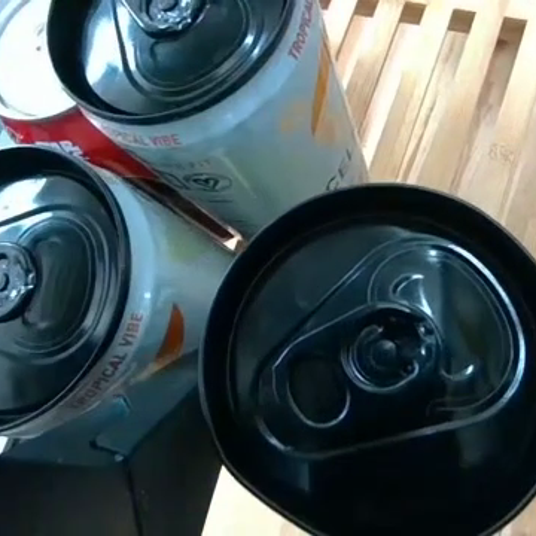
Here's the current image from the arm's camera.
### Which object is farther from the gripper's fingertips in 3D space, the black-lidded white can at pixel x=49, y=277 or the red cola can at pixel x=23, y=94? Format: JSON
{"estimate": "red cola can"}

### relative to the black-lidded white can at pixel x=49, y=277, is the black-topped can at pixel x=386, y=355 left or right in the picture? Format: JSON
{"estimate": "right"}

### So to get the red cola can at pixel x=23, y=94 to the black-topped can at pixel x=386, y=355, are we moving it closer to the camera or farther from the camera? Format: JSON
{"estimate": "closer"}

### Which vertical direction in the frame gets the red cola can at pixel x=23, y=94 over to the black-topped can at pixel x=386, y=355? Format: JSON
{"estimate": "down"}

